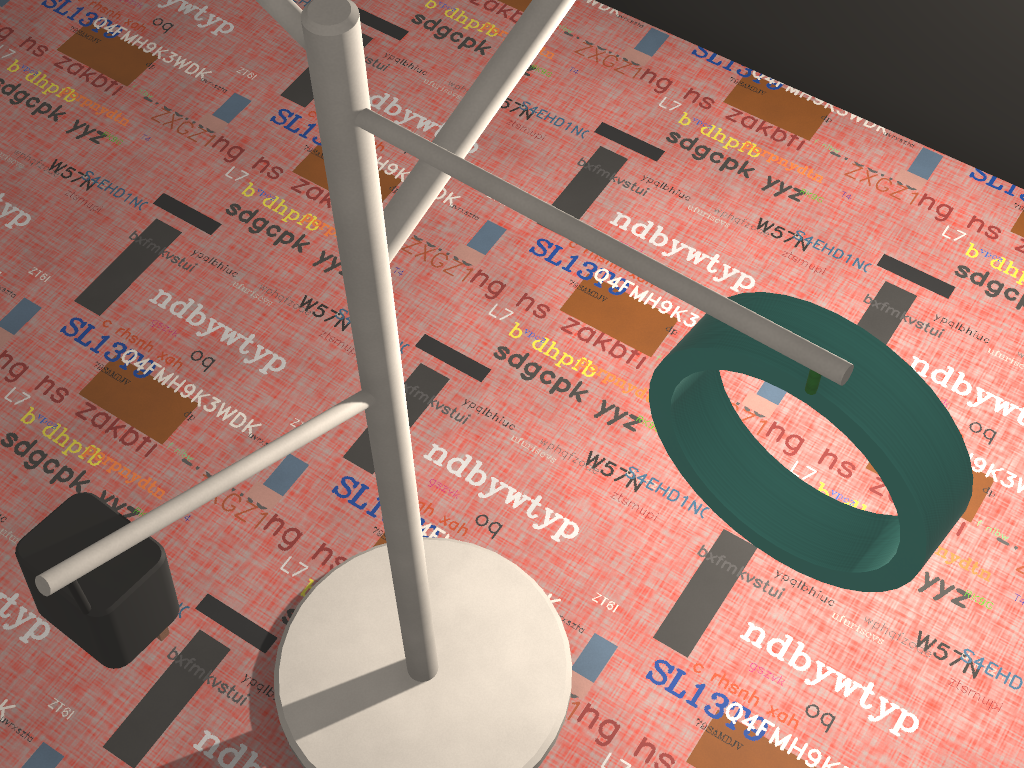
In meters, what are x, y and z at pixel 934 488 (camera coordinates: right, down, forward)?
(0.110, 0.027, 0.402)

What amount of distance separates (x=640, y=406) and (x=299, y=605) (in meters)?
0.228

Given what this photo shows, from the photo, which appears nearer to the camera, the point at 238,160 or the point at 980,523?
the point at 980,523

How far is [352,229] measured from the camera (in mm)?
486

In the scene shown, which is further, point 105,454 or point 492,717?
point 105,454

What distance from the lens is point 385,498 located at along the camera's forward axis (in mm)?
632

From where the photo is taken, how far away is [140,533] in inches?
19.02

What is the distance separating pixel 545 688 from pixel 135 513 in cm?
25.2

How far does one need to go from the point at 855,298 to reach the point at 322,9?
1.903 feet

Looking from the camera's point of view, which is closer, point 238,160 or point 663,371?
point 663,371

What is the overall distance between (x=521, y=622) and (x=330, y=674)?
0.334 feet

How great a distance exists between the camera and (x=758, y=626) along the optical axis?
32.22 inches

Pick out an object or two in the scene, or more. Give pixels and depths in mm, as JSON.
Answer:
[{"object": "charger", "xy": [110, 589], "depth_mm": 491}]

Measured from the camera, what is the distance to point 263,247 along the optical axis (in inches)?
37.91

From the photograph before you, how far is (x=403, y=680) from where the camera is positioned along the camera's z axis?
788mm

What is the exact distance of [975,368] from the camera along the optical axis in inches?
35.74

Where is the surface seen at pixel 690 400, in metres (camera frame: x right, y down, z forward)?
(0.053, 0.005, 0.458)

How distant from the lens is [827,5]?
965mm
